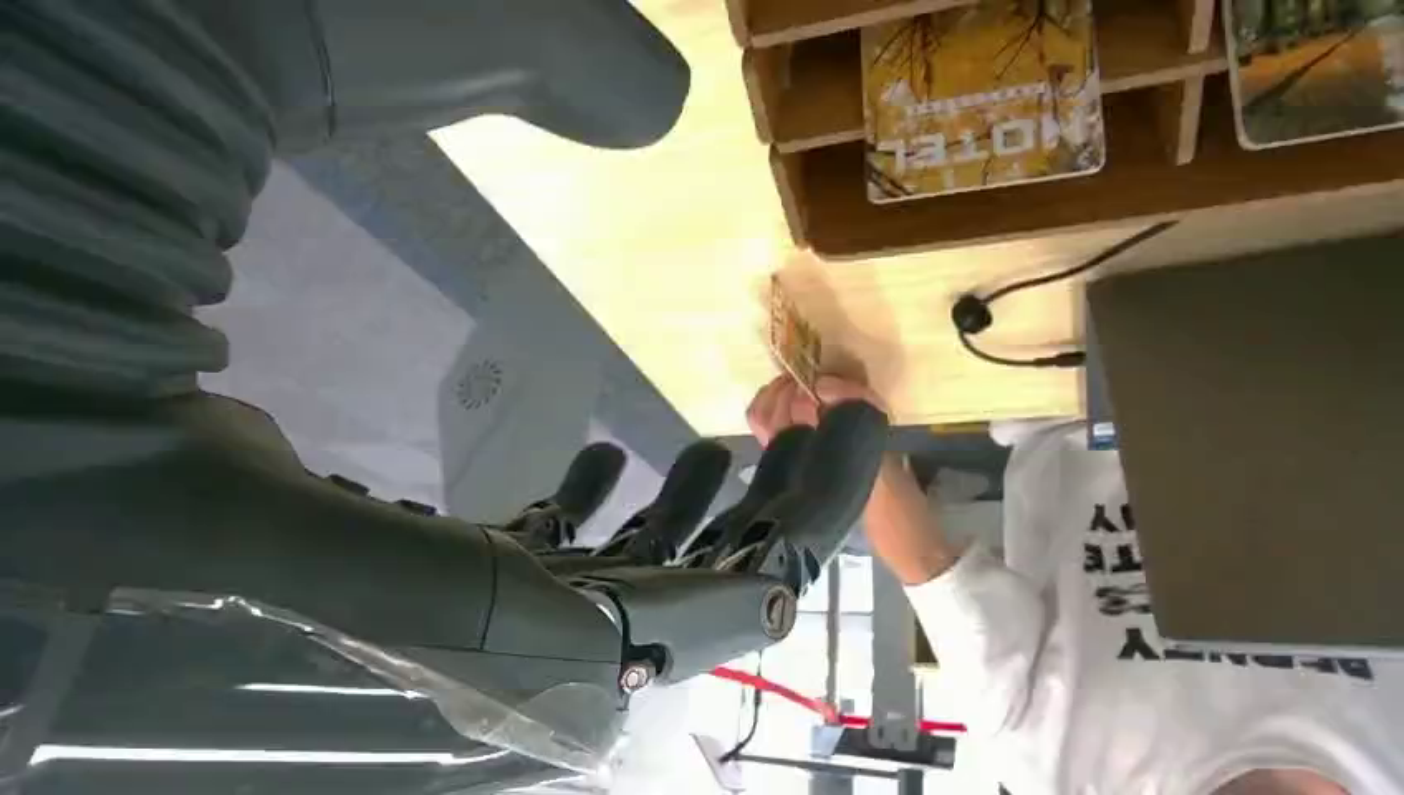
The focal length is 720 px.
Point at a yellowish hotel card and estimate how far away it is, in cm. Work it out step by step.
Pixel: (984, 93)
Endpoints: (863, 110), (1098, 81)
Size in the image = √((1098 - 863)² + (110 - 81)²) = 237 px
Actual size ≈ 5.1 cm
Depth = focal length × actual size / size in the image = 720 × 5.1 / 237 = 15.5 cm
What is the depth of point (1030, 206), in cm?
18.1
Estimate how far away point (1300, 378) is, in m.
0.296
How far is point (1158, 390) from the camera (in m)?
0.323
